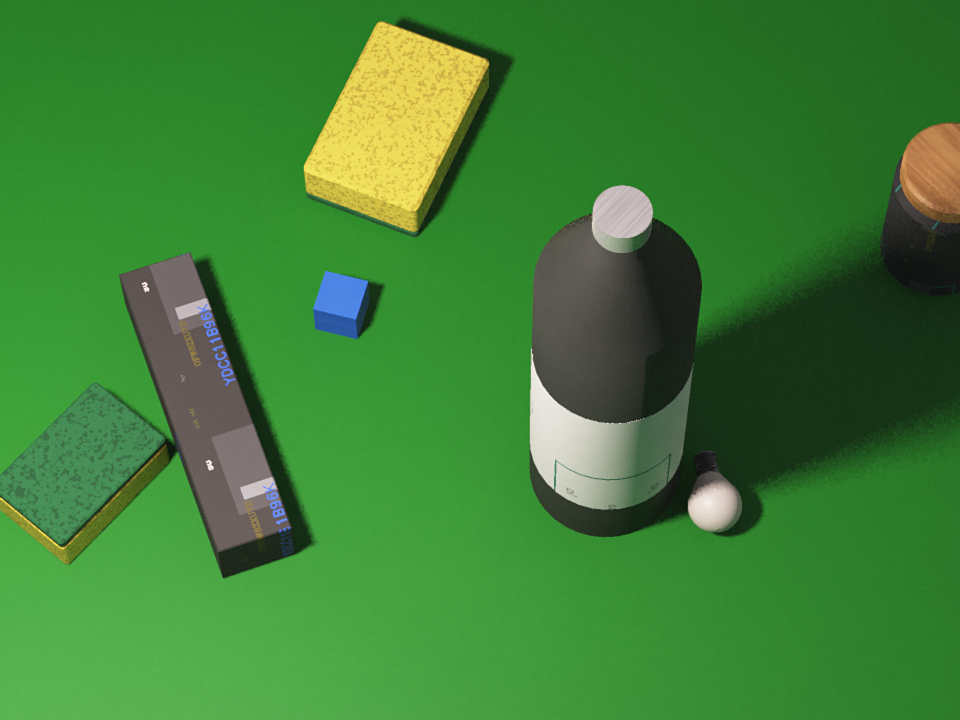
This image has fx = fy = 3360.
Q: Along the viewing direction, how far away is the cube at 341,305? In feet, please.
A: about 6.5 ft
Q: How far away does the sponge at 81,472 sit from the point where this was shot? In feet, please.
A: about 6.3 ft
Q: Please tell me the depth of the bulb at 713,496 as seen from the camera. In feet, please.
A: about 6.3 ft
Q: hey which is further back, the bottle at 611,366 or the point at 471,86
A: the point at 471,86
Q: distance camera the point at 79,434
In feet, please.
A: about 6.3 ft
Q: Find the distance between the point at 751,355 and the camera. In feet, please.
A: about 6.5 ft
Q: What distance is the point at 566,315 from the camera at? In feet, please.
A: about 5.7 ft
